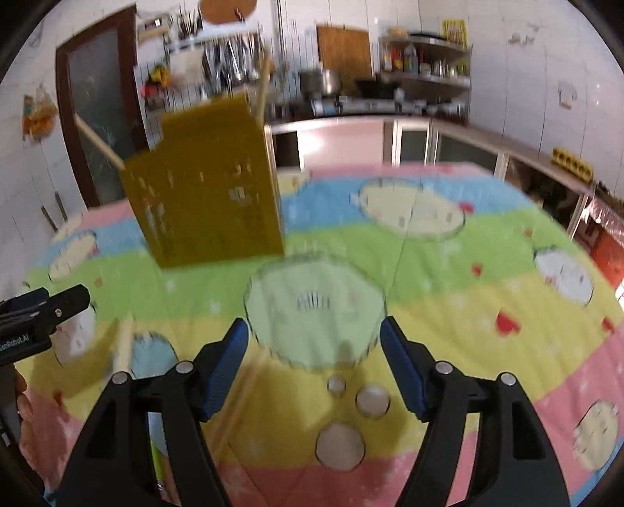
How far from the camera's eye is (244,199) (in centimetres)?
20.3

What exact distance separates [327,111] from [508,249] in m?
1.10

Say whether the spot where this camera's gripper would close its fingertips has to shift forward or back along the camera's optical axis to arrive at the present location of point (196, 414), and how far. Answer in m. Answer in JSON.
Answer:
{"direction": "back", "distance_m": 0.072}

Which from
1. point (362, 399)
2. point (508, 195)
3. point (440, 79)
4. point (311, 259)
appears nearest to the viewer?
point (362, 399)

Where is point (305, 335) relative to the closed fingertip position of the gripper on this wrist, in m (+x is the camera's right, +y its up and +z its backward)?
(-0.006, -0.021, -0.039)

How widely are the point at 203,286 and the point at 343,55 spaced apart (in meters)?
1.81

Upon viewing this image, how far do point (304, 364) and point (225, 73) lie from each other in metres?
1.52

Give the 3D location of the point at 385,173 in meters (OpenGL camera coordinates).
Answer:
(0.120, 0.138, -0.372)

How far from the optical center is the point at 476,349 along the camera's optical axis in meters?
0.14

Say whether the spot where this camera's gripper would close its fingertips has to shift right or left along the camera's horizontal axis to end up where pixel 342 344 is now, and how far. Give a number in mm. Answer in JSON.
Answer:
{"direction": "right", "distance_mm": 20}

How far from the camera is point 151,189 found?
7.18 inches

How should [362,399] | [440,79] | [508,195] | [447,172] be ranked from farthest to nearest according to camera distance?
[440,79] → [447,172] → [508,195] → [362,399]

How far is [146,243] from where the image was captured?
27.5cm

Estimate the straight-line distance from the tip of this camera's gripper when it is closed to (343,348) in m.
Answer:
0.04

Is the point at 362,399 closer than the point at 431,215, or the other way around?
the point at 362,399

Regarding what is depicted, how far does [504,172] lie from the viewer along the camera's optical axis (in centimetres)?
91.1

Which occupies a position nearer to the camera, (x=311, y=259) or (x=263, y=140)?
(x=263, y=140)

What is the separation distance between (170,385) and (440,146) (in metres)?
1.65

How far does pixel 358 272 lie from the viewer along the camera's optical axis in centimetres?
21.4

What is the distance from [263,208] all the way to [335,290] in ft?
0.32

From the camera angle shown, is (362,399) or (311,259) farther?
(311,259)

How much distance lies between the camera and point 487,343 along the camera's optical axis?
0.14 m

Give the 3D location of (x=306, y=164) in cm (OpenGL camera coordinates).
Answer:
(-3.1, 46.2, -115.5)

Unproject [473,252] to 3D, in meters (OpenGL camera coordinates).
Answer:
(0.168, 0.004, -0.212)

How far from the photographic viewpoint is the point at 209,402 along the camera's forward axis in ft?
0.21

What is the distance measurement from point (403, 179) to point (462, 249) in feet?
0.57

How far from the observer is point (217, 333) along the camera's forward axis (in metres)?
0.17
